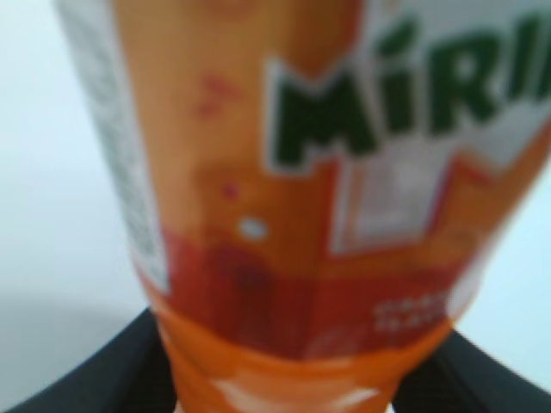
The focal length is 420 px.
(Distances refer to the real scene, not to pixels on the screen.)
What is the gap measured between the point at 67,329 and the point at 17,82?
20.2 centimetres

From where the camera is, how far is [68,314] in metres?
0.163

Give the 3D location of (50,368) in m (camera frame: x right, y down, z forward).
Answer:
(-0.078, 0.061, 0.148)

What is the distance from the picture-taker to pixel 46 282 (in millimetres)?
173

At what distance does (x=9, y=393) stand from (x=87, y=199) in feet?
0.303

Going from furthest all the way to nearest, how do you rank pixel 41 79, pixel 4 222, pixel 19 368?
pixel 41 79 > pixel 4 222 > pixel 19 368

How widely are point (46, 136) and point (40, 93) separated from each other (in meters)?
0.050

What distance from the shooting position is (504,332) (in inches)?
6.40

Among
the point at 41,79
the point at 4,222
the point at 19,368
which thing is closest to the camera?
the point at 19,368

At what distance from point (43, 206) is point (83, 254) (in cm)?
4.0

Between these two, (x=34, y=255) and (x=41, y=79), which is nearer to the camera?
(x=34, y=255)

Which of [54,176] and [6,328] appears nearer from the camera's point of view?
[6,328]

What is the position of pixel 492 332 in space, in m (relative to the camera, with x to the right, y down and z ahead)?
(0.083, 0.053, 0.163)

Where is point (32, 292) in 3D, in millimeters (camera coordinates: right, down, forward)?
(-97, 40, 170)

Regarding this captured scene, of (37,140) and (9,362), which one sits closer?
(9,362)

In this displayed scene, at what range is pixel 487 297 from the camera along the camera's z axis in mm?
172

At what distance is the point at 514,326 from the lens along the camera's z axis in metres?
0.164

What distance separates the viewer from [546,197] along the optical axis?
211 mm

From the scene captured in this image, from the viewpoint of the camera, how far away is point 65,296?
169mm

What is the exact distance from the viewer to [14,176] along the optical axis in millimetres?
220

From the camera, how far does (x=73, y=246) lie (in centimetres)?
18.7

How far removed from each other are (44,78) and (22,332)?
0.193 meters
